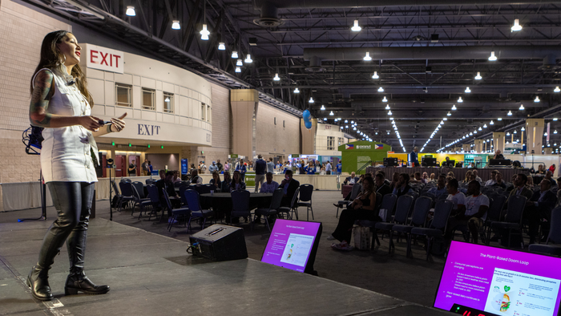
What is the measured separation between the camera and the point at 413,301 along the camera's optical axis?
153 inches

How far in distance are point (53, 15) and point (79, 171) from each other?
46.1 feet

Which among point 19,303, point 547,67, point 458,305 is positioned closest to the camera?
point 19,303

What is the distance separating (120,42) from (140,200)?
31.4 ft

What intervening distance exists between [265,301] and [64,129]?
5.11 feet

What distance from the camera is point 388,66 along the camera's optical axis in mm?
22156

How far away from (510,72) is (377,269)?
23.3m

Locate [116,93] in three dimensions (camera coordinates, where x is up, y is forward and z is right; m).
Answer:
(2.66, 16.19, -6.77)

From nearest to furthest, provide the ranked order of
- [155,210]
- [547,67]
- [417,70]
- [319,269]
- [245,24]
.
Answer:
[319,269] → [155,210] → [547,67] → [245,24] → [417,70]

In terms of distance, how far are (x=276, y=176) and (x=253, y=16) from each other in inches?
307

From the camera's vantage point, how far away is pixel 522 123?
36.7 m

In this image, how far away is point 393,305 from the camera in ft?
7.50

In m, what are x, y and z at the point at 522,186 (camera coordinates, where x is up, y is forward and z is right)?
(-0.56, 7.73, 4.78)

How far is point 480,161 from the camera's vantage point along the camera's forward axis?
23484 mm

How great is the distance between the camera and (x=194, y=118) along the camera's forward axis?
67.3 feet

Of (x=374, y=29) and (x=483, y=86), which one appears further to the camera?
(x=483, y=86)

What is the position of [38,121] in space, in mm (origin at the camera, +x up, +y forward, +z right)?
(203, 2184, -1346)

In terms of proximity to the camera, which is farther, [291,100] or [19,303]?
[291,100]

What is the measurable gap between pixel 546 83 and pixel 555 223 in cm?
2306

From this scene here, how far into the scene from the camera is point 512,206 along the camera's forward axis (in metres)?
6.45

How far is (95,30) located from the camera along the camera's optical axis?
50.8 ft

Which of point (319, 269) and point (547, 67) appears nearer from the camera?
point (319, 269)

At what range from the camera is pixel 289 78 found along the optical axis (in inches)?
989
